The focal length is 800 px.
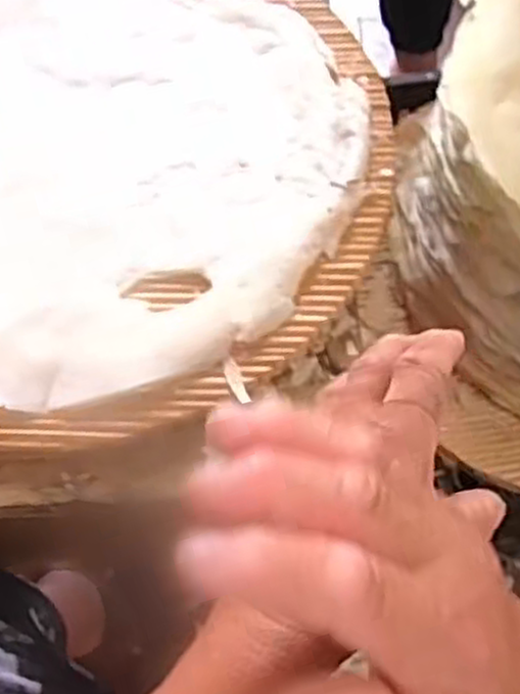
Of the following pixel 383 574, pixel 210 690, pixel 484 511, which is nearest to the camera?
pixel 383 574

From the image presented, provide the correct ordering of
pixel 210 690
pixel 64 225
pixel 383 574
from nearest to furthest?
1. pixel 383 574
2. pixel 210 690
3. pixel 64 225

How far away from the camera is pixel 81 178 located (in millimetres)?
524

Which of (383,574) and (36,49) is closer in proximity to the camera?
(383,574)

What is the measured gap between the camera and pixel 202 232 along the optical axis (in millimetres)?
491

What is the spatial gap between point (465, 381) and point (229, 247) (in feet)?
0.84

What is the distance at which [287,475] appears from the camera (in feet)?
0.70

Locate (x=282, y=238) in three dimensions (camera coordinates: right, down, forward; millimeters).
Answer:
(14, -63, 482)

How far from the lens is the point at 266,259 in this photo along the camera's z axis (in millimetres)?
477

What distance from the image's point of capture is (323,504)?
0.687 ft

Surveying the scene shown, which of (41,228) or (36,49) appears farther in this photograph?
(36,49)

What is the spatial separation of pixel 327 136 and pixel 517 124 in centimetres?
11.8

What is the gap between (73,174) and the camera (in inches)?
20.70

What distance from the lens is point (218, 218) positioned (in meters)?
0.49

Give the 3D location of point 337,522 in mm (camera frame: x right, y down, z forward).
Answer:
(21, 46, 208)

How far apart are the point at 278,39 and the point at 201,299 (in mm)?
215

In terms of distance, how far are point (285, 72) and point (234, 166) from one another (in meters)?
0.08

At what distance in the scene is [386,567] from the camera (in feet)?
0.67

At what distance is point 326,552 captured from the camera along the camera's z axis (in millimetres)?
198

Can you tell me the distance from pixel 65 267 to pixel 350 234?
0.564 feet

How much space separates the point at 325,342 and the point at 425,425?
0.540 ft

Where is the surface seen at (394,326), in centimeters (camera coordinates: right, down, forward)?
(11.4, -1.6, 67.9)
